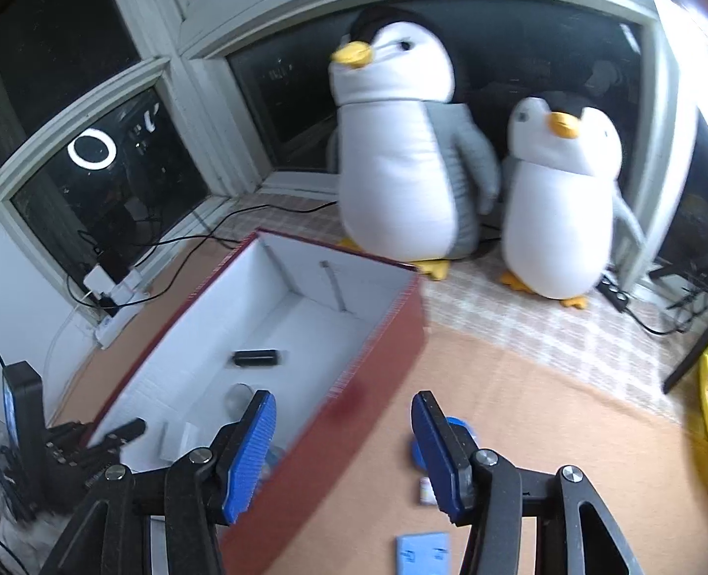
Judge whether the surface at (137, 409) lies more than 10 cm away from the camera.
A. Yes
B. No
A
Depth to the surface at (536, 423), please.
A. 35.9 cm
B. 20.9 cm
B
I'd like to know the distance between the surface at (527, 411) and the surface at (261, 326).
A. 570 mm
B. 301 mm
B
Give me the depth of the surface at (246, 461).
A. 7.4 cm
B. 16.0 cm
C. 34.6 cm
A
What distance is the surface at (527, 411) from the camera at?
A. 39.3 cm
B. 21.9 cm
B
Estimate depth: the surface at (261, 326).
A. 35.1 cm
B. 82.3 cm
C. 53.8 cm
A
